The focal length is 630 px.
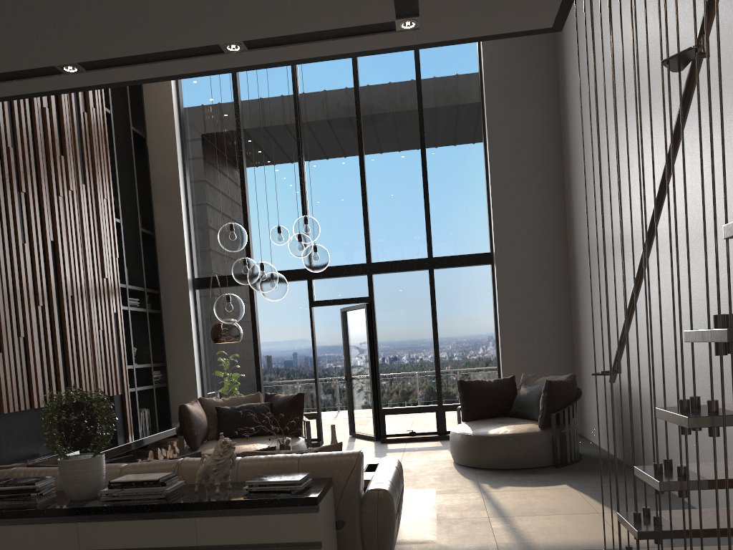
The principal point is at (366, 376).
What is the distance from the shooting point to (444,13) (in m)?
2.49

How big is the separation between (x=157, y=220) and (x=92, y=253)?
2.14 metres

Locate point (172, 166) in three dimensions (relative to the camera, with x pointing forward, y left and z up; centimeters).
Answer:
(881, 272, 296)

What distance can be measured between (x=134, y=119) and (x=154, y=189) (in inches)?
39.5

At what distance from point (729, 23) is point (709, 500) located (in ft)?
9.88

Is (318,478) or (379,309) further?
(379,309)

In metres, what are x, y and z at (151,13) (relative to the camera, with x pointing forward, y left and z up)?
(2.34, 0.80, 1.36)

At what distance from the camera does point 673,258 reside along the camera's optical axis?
185 inches

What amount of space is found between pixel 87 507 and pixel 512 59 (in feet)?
25.7

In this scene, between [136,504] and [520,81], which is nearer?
[136,504]

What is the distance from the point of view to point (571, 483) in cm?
560

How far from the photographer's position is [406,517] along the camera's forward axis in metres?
4.84

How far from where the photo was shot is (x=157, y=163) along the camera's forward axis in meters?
8.83

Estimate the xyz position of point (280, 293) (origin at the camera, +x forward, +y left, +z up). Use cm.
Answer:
(508, 70, 68)

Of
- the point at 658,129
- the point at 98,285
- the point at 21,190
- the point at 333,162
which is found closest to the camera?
the point at 658,129

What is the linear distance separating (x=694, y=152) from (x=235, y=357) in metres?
6.54

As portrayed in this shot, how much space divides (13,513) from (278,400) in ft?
14.6

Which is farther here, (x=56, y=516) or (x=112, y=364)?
(x=112, y=364)

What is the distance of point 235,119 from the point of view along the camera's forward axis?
8.95 metres

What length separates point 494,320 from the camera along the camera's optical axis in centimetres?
859

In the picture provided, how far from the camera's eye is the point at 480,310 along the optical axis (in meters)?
8.71

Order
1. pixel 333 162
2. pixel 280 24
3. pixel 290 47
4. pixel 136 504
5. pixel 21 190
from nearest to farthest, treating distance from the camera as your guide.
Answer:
pixel 280 24 → pixel 290 47 → pixel 136 504 → pixel 21 190 → pixel 333 162

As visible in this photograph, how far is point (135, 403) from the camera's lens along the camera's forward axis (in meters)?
8.01
